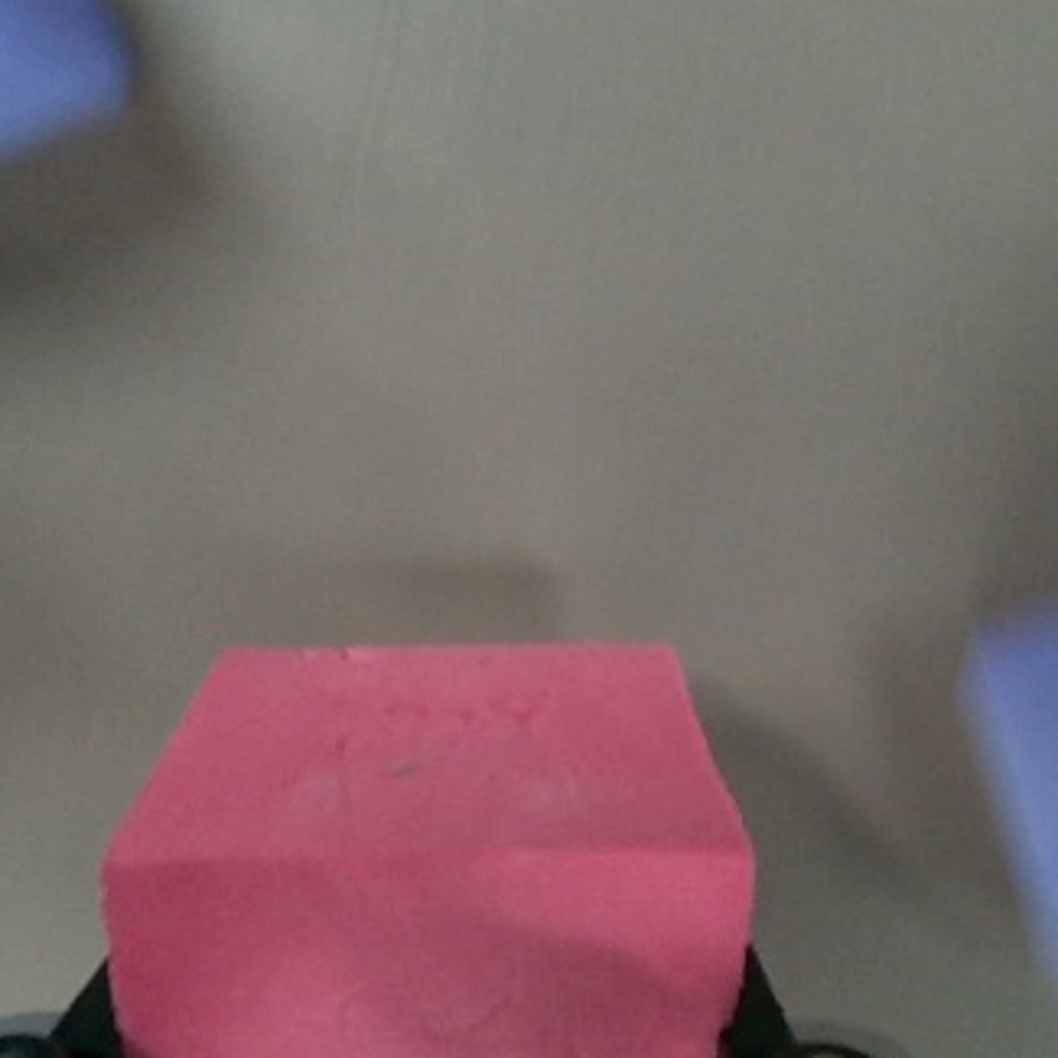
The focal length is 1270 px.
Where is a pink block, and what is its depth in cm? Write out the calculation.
Position in the image: (428, 893)
Edges: (112, 965), (740, 965)
Size in pixels = 740 - 112 = 628 px
Real size ≈ 5.8 cm
Depth = focal length * real size / size in pixels = 1270 * 5.8 / 628 = 11.7 cm
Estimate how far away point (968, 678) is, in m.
0.213
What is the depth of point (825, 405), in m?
0.207
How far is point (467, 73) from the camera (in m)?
0.200
